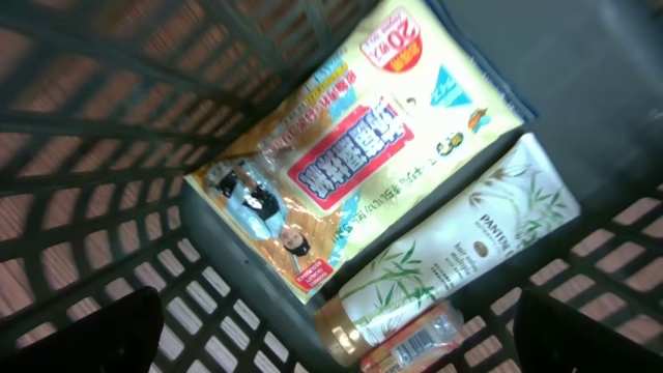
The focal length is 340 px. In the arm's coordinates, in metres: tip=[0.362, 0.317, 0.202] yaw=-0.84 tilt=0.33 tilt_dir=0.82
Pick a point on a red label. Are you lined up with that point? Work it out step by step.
Red label: pixel (316, 273)
Where the gripper would land: (337, 206)
Error right in the picture: about -0.016 m
Error up in the picture: about -0.054 m
Picture right, in the arm's axes = (cos(yaw), sin(yaw)) = (cos(-0.84), sin(-0.84)) = (0.667, -0.745)
Picture up, in the arm's axes = (-sin(yaw), cos(yaw)) = (0.745, 0.667)
Move = error right * picture right + error up * picture up = -0.016 * (0.667, -0.745) + (-0.054) * (0.745, 0.667) = (-0.051, -0.024) m
Goal = tip + move = (0.362, 0.317) + (-0.051, -0.024) = (0.311, 0.293) m
Distance to move = sqrt((-0.051)^2 + (-0.024)^2) = 0.056 m
Lined up (within 0.02 m)? 0.056 >= 0.02, so no
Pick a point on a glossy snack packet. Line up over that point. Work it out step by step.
Glossy snack packet: pixel (399, 110)
Where the gripper would land: (337, 206)
Error right in the picture: about 0.041 m
Error up in the picture: about 0.070 m
Picture right, in the arm's axes = (cos(yaw), sin(yaw)) = (cos(-0.84), sin(-0.84)) = (0.667, -0.745)
Picture up, in the arm's axes = (-sin(yaw), cos(yaw)) = (0.745, 0.667)
Move = error right * picture right + error up * picture up = 0.041 * (0.667, -0.745) + 0.070 * (0.745, 0.667) = (0.079, 0.016) m
Goal = tip + move = (0.362, 0.317) + (0.079, 0.016) = (0.441, 0.333) m
Distance to move = sqrt(0.079^2 + 0.016^2) = 0.081 m
Lined up before moving (within 0.02 m)? 0.081 >= 0.02, so no
